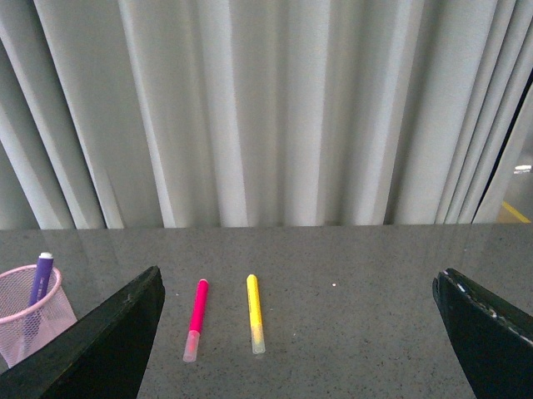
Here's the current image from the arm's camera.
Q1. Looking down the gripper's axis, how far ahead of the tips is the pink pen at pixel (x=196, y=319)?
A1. About 8.9 in

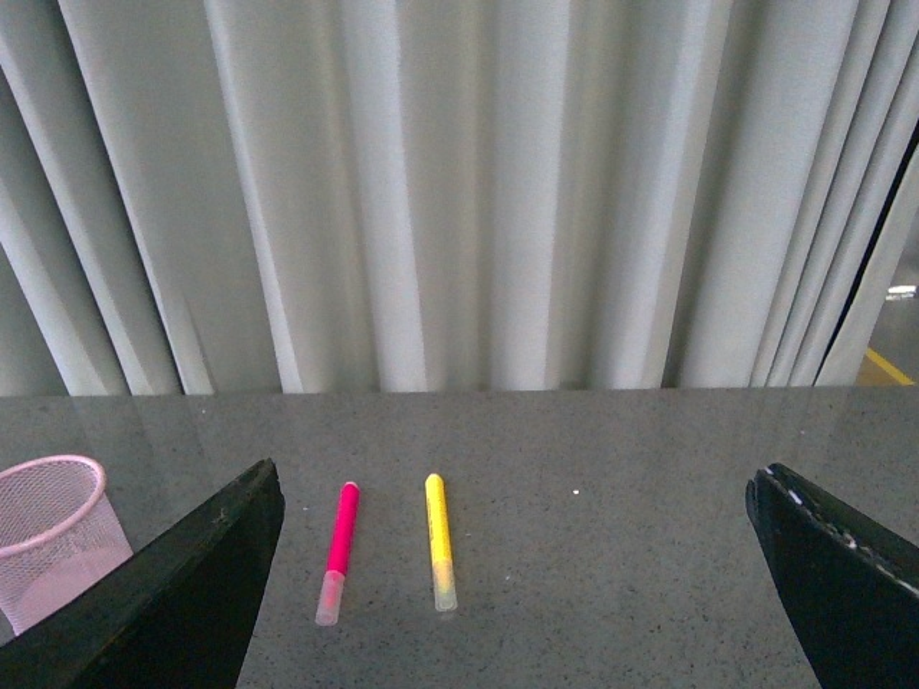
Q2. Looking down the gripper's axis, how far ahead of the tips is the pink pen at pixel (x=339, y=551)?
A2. About 8.9 in

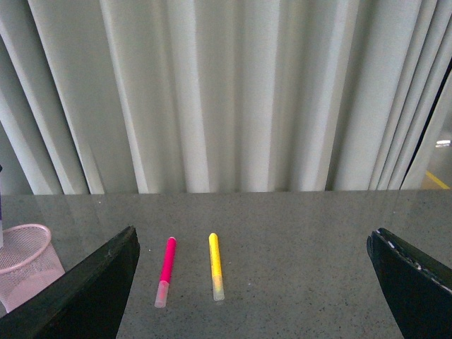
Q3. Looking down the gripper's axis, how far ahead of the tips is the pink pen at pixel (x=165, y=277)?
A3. About 8.6 in

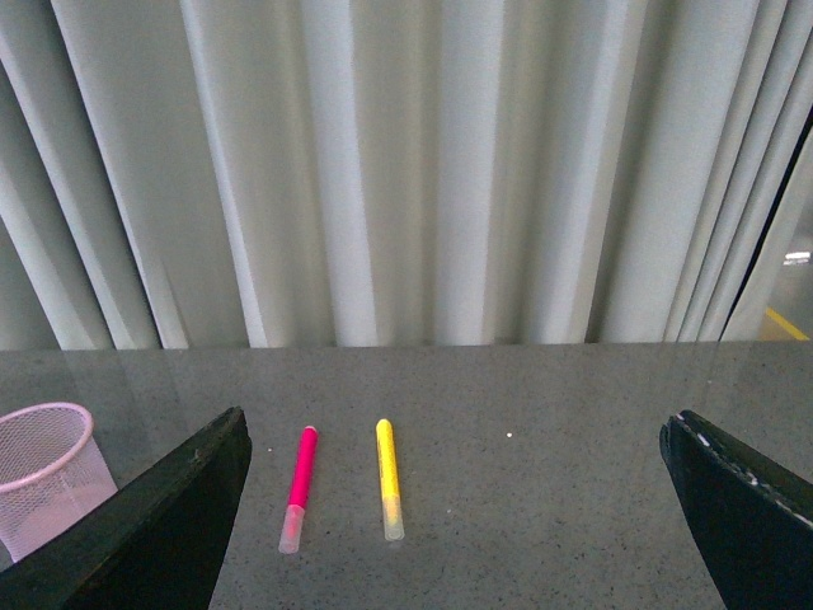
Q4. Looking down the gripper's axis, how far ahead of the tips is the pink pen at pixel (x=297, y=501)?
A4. About 8.5 in

